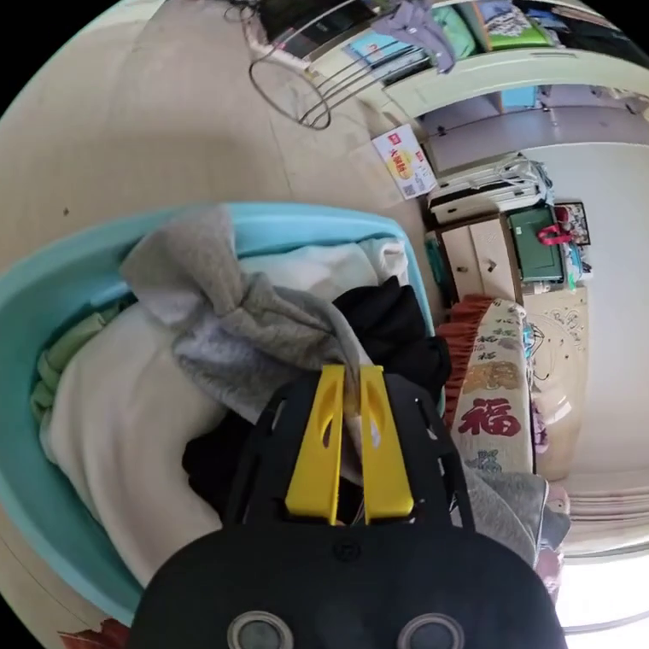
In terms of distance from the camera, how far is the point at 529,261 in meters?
1.267

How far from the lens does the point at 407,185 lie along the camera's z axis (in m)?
1.276

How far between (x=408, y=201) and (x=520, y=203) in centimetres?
75.8

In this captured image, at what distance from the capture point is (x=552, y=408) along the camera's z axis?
1.539 m

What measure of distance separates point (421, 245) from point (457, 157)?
0.958 metres

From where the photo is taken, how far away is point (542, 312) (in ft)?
4.760

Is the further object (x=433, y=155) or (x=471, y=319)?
(x=433, y=155)

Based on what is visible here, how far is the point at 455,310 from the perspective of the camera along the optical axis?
51.55 inches

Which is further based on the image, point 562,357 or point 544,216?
point 562,357

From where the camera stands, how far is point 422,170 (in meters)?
1.192

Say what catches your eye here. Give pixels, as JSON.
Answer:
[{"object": "sleeve", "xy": [239, 327]}, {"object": "laundry basket", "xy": [17, 456]}]

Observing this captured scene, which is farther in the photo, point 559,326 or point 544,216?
point 559,326

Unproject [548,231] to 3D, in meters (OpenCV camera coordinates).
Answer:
(1.437, -0.691, 1.090)

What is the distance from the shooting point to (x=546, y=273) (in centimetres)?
121.1

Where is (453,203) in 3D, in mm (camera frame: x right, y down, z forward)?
(832, -850, 1380)

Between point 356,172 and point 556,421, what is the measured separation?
2751mm

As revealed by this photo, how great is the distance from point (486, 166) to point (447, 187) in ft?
1.016

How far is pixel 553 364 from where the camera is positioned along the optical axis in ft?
4.859
